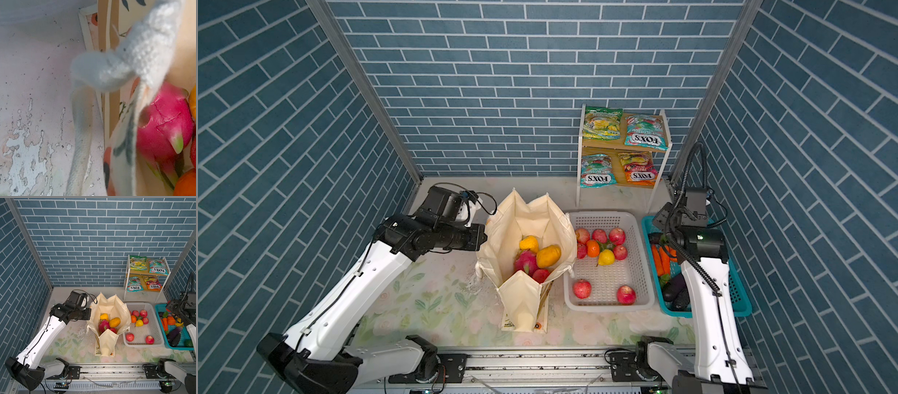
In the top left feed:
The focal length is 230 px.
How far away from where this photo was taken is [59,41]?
338 mm

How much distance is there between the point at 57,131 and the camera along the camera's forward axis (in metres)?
0.334

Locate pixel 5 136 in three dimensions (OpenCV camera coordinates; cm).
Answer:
(-11.8, 4.6, 32.5)

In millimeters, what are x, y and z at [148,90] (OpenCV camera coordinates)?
(18, -2, 75)

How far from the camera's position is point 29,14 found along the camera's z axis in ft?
1.094

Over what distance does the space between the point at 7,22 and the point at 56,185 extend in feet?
0.730

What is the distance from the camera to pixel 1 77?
326 mm

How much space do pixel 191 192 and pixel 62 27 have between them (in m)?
0.266

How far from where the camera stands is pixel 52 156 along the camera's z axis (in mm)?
332

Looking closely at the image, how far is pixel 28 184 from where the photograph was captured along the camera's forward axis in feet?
1.073

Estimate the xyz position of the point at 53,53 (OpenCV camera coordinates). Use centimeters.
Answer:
(-6.2, -6.1, 33.7)

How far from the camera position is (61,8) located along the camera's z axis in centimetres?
34.1

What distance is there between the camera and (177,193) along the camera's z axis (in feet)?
0.813

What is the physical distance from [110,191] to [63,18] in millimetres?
291

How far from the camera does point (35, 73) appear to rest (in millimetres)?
332
